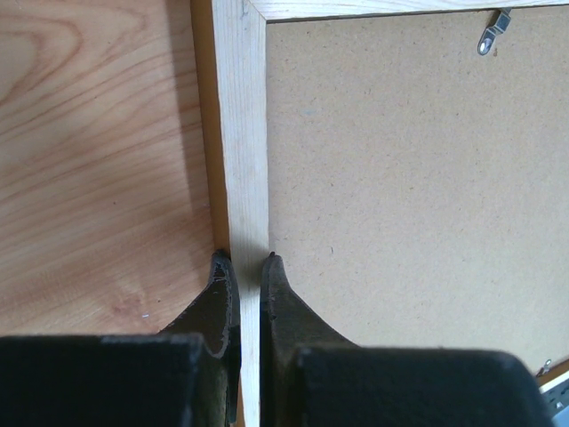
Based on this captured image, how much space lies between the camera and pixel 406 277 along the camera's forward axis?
0.683 ft

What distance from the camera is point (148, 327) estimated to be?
0.154 metres

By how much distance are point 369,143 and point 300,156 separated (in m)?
0.032

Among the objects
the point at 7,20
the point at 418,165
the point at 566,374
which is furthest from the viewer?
the point at 566,374

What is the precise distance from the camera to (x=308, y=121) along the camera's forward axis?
0.143 m

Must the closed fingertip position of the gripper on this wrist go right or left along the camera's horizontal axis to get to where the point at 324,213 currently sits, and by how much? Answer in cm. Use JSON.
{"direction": "right", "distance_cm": 2.9}

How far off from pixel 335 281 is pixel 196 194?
83 millimetres

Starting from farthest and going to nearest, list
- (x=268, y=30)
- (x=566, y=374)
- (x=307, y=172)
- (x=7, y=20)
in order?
(x=566, y=374), (x=307, y=172), (x=268, y=30), (x=7, y=20)

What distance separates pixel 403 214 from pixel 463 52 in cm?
7.3

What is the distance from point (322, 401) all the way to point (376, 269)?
0.546 ft

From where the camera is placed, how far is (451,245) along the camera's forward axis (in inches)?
8.43

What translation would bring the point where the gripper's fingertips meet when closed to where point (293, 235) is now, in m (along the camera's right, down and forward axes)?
(0.016, -0.010, 0.013)

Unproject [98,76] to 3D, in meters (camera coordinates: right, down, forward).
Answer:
(-0.054, -0.040, 0.108)

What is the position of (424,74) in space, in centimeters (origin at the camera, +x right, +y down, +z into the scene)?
(5.6, -5.6, 15.9)

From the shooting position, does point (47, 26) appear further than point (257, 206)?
No

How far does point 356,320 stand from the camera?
0.204 metres

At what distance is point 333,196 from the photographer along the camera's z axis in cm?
16.3

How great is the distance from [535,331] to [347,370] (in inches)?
14.04

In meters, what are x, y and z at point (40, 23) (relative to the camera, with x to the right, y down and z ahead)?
(-0.064, -0.050, 0.096)

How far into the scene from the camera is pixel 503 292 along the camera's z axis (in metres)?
0.265

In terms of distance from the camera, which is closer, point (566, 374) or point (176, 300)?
point (176, 300)

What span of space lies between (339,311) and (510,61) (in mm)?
139

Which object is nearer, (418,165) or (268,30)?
(268,30)

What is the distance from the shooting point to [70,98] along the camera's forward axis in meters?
0.107

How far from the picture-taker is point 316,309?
0.187 m

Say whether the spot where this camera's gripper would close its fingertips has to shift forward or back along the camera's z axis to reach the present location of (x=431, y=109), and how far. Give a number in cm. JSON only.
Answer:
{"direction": "forward", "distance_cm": 1.9}

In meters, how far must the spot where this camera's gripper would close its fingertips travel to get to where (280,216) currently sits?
0.022
